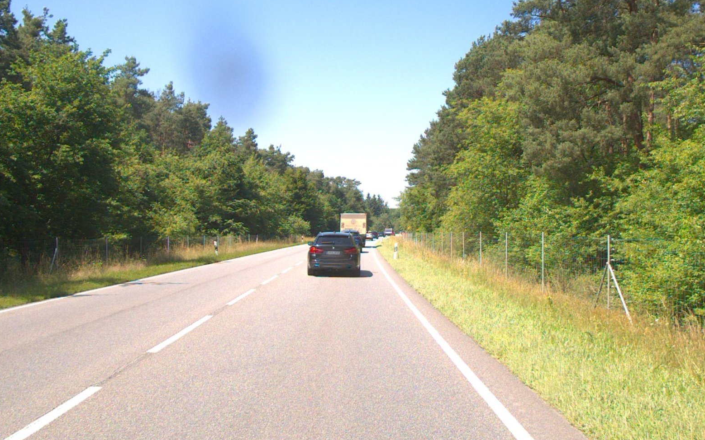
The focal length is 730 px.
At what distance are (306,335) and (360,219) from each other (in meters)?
60.2

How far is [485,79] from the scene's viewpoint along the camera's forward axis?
204ft

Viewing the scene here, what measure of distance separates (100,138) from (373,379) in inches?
1031

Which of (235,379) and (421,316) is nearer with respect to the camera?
(235,379)

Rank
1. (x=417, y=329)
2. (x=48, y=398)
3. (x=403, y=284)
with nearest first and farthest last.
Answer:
1. (x=48, y=398)
2. (x=417, y=329)
3. (x=403, y=284)

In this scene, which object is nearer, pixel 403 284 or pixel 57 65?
pixel 403 284

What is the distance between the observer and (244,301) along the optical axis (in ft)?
51.6

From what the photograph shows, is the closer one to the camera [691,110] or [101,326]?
[101,326]

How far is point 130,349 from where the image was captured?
9.32 metres

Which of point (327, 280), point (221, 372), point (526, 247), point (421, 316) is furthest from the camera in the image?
point (526, 247)

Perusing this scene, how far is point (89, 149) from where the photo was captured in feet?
101

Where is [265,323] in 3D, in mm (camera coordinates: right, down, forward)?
(-1458, 1659, 12317)

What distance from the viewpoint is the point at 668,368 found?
7.98 meters

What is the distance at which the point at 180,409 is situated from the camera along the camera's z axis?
20.6ft

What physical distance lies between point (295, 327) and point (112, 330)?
9.13 ft

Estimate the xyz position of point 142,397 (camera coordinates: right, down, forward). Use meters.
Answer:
(-1.93, 1.56, 6.73)

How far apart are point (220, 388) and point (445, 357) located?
3.05 metres

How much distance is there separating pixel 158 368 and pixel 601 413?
15.6 ft

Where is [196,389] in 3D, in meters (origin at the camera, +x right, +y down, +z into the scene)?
(-1.49, 1.55, 7.01)

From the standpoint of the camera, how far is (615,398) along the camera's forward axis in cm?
630

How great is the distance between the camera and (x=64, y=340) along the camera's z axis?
1003 cm

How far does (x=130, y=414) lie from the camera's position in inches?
239

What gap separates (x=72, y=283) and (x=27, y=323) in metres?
8.99
